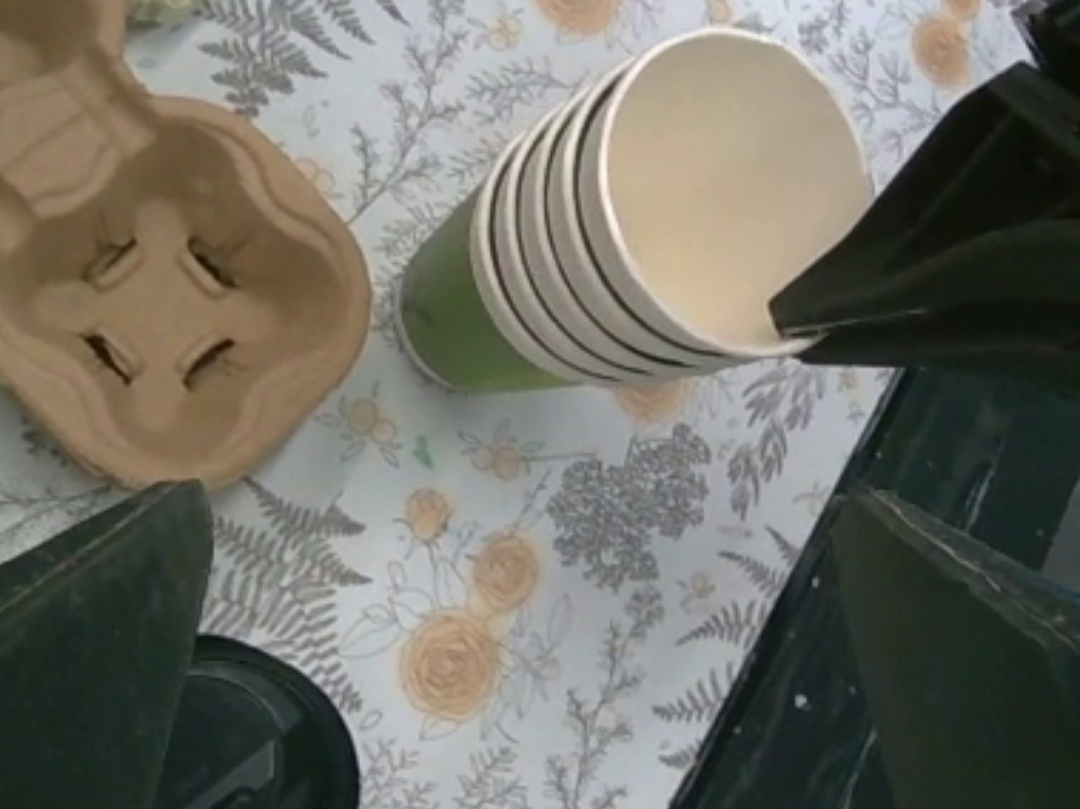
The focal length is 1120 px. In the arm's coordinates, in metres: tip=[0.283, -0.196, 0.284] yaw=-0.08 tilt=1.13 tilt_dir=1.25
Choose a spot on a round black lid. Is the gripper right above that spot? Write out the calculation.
Round black lid: at (229, 801)
Spot straight below the gripper: (178, 565)
Gap right in the picture ≈ 0.013 m
Gap up in the picture ≈ -0.072 m
Picture right, in the arm's axes = (cos(yaw), sin(yaw)) = (cos(-0.08), sin(-0.08)) = (0.997, -0.080)
Picture up, in the arm's axes = (-sin(yaw), cos(yaw)) = (0.080, 0.997)
Move = gap right * picture right + gap up * picture up = 0.013 * (0.997, -0.080) + (-0.072) * (0.080, 0.997) = (0.007, -0.073) m
Target = tip + move = (0.283, -0.196) + (0.007, -0.073) = (0.290, -0.269) m
Length of the move = sqrt(0.007^2 + (-0.073)^2) = 0.073 m
Lined up (within 0.02 m)? 0.073 >= 0.02, so no
